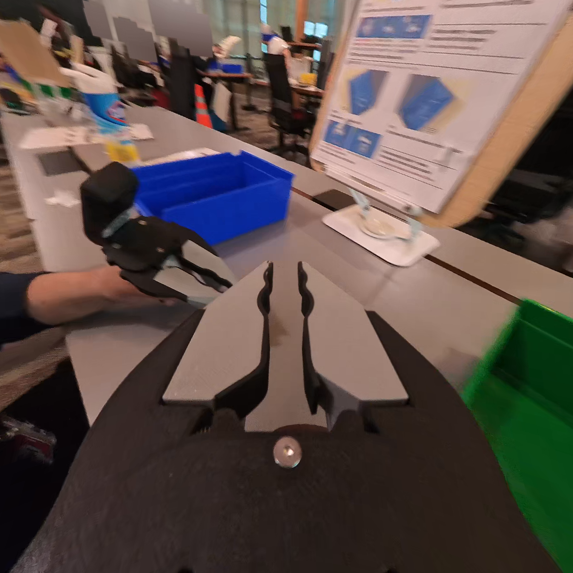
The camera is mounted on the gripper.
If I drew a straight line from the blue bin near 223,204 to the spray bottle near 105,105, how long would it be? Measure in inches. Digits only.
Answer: 21.7
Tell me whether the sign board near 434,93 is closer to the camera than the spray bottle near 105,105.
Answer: yes
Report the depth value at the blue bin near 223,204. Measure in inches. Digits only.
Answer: 17.3
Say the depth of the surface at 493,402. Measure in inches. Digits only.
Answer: 11.3
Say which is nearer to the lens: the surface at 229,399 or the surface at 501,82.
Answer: surface at 229,399
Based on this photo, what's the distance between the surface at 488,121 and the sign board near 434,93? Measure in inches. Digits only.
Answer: 3.4
